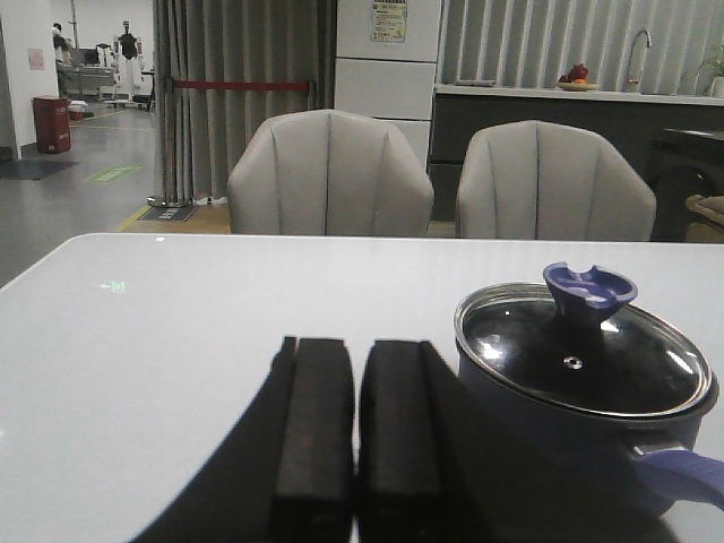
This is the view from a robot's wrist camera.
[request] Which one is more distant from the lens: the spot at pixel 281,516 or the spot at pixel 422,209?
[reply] The spot at pixel 422,209 is deeper.
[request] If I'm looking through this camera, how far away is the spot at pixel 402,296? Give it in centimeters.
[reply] Roughly 69.1 centimetres.
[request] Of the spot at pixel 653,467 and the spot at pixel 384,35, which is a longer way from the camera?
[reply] The farther one is the spot at pixel 384,35.
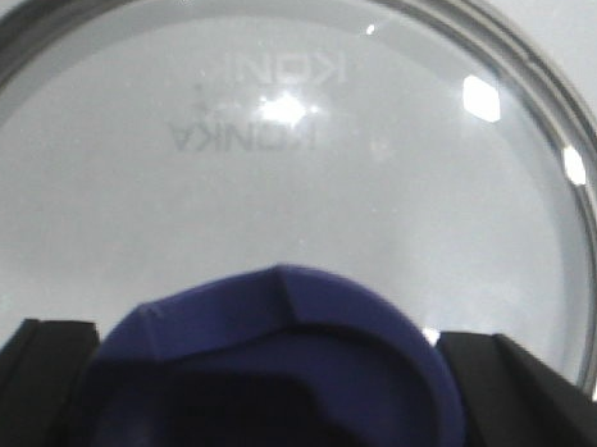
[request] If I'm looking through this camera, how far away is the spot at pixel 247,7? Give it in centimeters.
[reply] Roughly 14.2 centimetres.
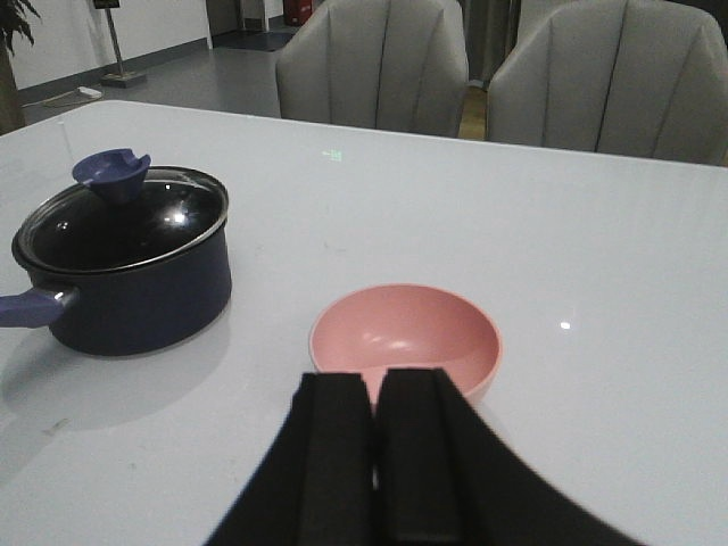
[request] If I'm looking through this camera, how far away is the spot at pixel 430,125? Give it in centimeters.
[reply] Roughly 134.1 centimetres.
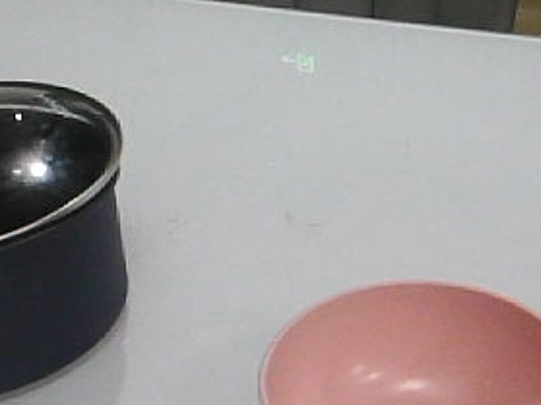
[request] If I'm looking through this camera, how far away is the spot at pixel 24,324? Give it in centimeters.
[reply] Roughly 45.9 centimetres.
